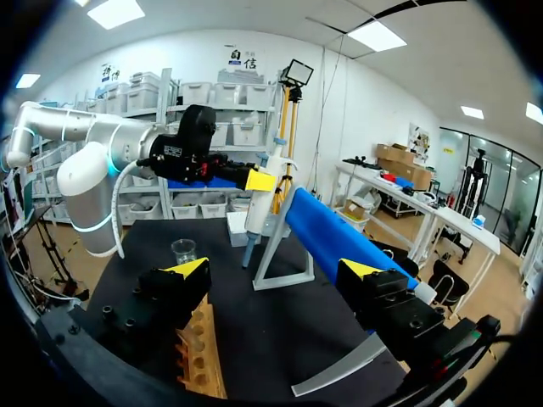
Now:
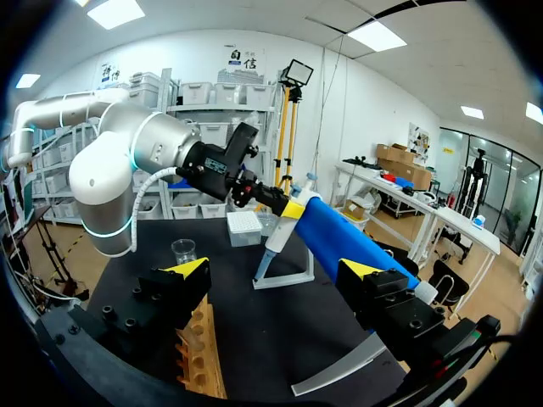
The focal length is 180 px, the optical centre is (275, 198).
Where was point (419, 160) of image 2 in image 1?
[419, 160]
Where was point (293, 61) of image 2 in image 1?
[294, 61]
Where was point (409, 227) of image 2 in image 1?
[409, 227]
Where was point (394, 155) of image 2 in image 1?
[394, 155]
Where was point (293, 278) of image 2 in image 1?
[293, 278]
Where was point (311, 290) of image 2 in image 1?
[311, 290]
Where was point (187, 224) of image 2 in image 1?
[186, 224]
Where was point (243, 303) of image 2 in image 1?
[244, 303]
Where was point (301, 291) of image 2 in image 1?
[301, 291]
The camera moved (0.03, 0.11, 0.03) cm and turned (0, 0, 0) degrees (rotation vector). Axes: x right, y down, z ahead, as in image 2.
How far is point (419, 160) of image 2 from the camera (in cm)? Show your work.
Same point in image 1: (419, 160)
Lens distortion: too large to triangulate
Depth by eye ≈ 336.3 cm
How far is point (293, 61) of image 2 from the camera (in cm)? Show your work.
Same point in image 1: (294, 61)
Lens distortion: too large to triangulate
Depth by eye ≈ 122.1 cm
